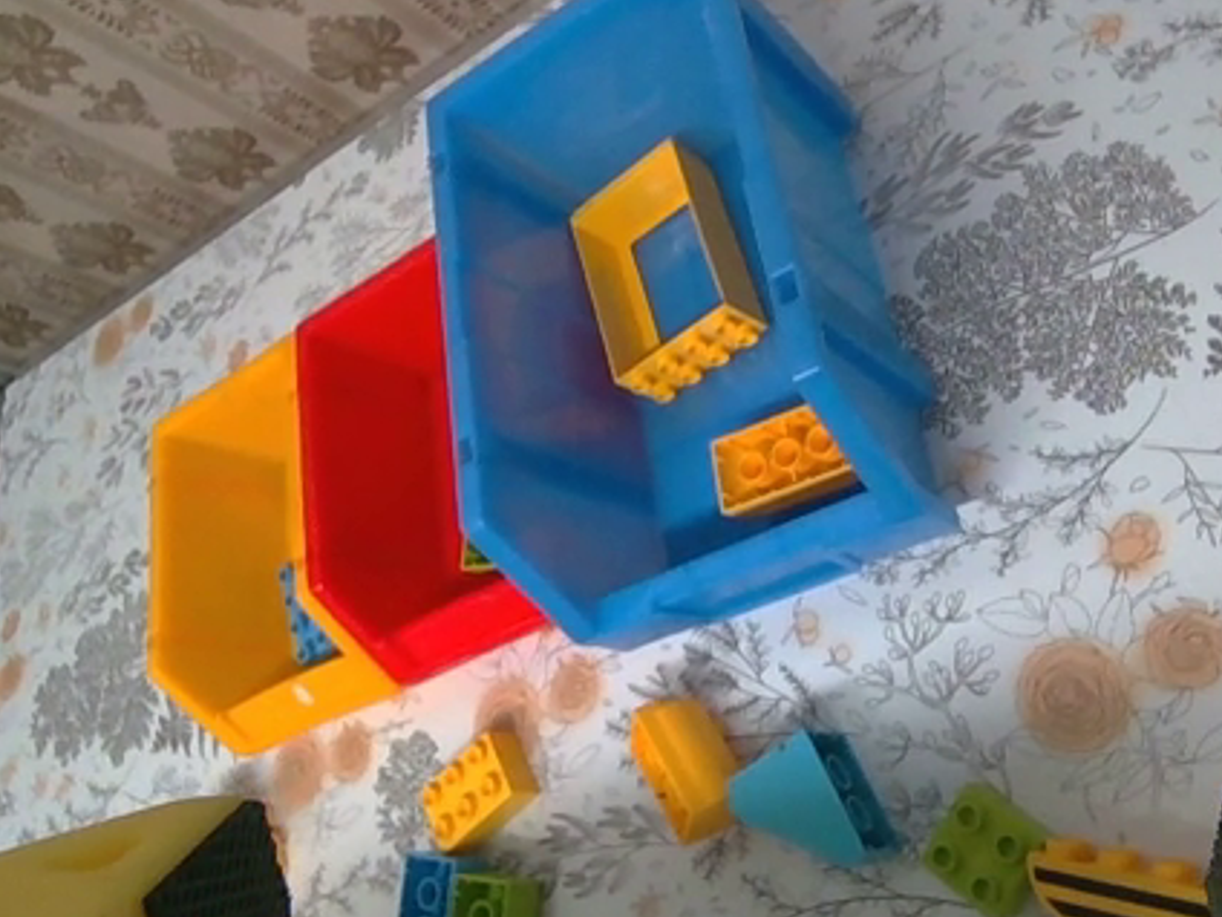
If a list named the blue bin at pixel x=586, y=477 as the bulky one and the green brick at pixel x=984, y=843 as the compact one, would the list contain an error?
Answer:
no
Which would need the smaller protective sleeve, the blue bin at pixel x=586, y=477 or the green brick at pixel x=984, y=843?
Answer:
the green brick
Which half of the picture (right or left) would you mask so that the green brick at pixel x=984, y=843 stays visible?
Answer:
left
